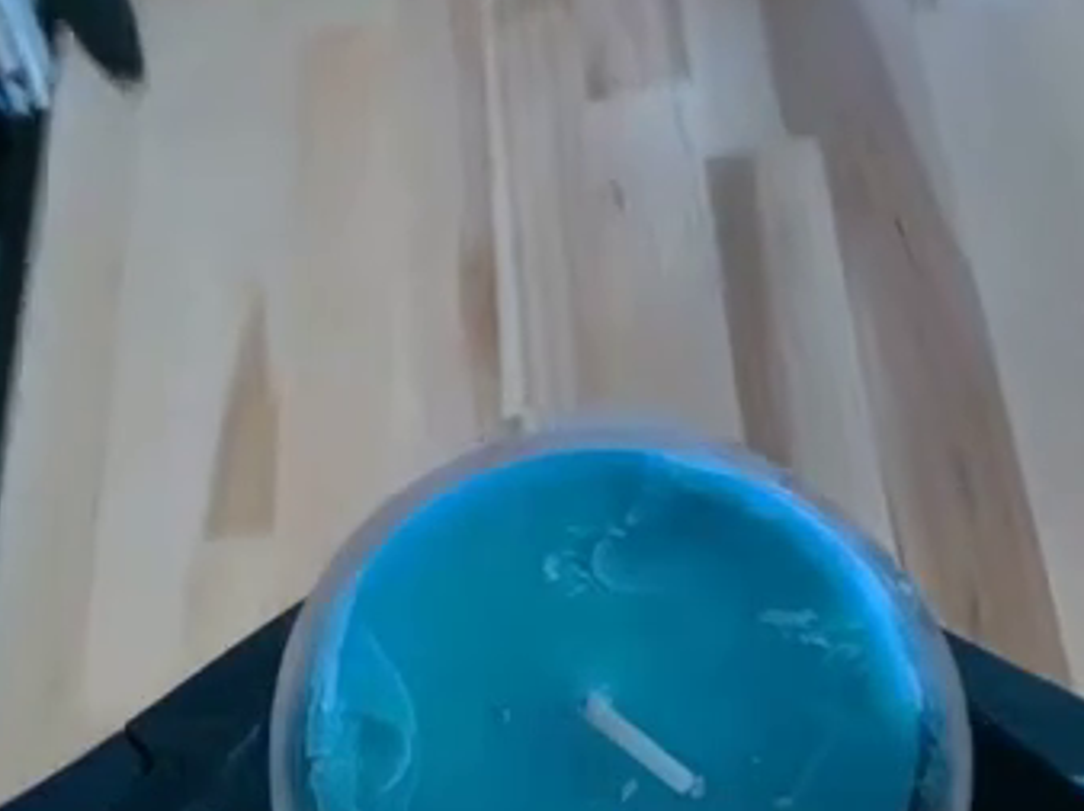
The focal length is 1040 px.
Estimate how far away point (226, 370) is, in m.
0.443
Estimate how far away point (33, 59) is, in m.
0.530
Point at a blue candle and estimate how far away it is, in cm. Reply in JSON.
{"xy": [617, 710], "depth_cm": 7.7}
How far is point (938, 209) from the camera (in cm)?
38.4
